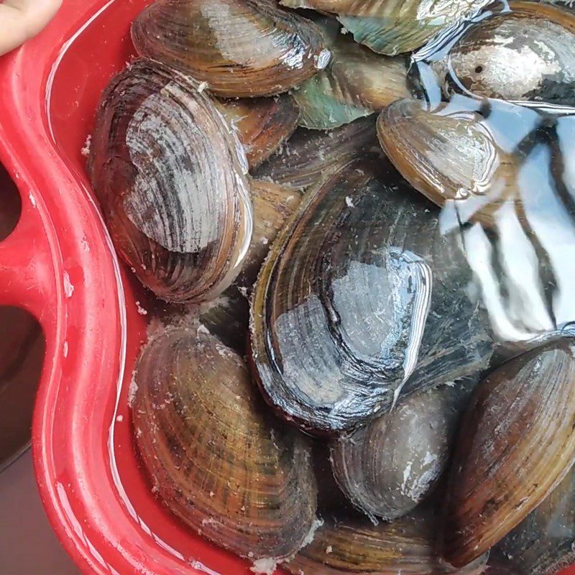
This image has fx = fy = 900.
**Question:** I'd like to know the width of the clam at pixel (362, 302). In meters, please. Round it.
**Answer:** roughly 0.11m

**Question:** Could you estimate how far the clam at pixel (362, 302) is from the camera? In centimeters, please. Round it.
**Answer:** About 38cm.

